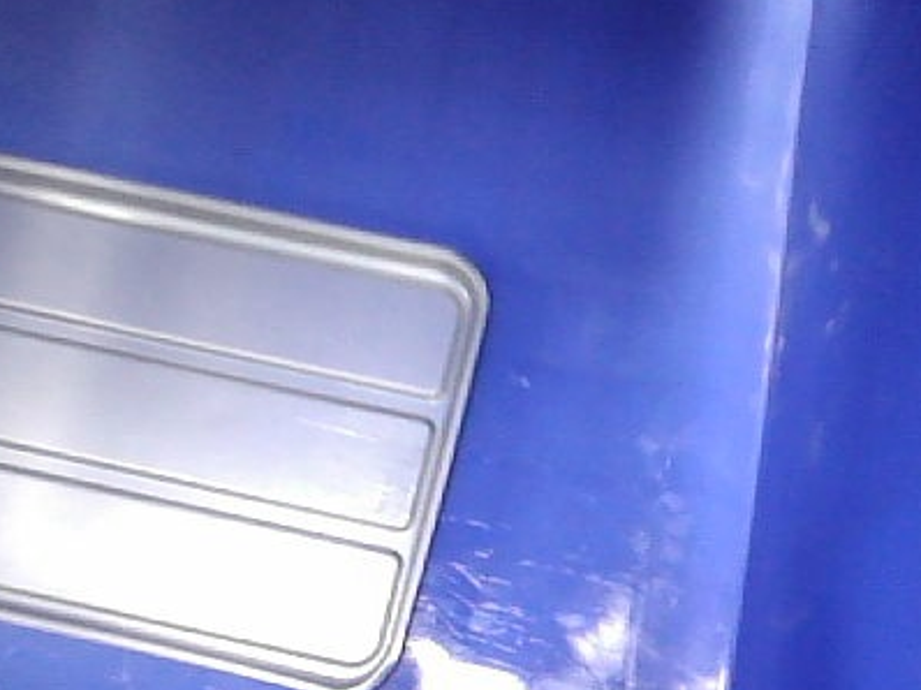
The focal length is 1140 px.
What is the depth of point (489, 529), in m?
0.348
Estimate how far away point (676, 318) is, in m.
0.362
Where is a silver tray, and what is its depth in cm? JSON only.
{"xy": [63, 399], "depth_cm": 36.0}
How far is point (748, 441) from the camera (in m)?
0.349
